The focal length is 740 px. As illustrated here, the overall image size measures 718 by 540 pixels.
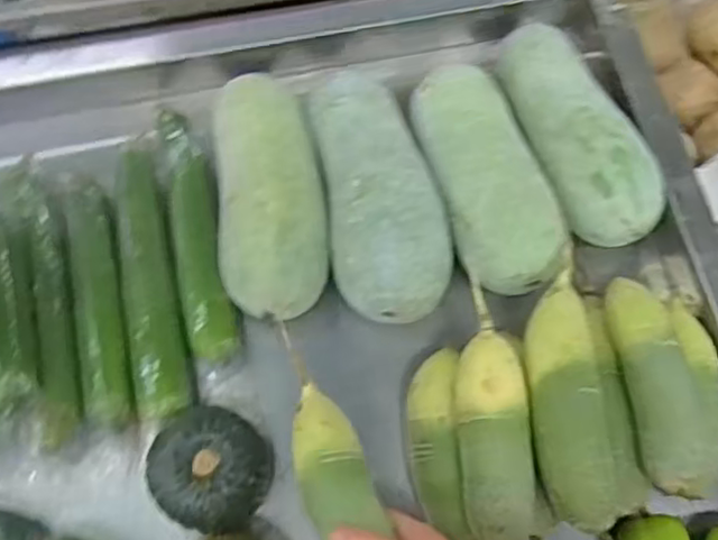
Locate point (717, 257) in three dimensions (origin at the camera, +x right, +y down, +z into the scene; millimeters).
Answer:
(335, -12, 695)

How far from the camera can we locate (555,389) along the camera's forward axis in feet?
1.995

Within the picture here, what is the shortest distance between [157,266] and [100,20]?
0.298 m

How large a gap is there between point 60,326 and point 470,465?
1.322ft

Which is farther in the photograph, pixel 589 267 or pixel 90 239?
pixel 589 267

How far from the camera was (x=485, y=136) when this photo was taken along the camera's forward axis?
699 mm

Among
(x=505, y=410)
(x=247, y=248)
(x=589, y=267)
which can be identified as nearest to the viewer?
(x=505, y=410)

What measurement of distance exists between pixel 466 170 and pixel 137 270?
0.330m

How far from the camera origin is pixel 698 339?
67.1 centimetres

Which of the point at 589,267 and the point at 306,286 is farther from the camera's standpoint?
the point at 589,267

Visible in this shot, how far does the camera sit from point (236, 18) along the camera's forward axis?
2.881 feet

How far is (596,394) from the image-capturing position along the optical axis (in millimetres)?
612

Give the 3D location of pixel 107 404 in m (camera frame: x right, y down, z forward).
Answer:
(-0.228, 0.122, 0.673)

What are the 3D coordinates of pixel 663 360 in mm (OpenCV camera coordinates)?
(253, 76, 619)

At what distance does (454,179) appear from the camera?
27.37 inches

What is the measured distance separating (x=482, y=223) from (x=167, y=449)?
13.28 inches

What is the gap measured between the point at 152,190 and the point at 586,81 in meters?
0.446

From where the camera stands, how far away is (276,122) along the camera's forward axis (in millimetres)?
713

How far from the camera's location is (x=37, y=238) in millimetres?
726

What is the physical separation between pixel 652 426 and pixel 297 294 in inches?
12.69

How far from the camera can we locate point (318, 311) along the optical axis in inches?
29.24

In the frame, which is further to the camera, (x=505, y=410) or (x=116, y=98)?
(x=116, y=98)

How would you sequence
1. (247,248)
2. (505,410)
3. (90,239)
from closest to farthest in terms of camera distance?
(505,410) → (247,248) → (90,239)
